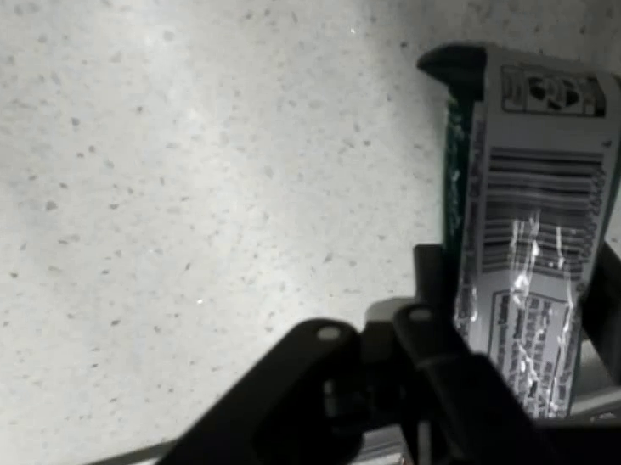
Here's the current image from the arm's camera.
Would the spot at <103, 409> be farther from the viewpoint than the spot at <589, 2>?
Yes.
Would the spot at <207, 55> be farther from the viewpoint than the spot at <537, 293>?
Yes.
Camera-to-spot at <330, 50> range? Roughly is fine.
Around 7 in.
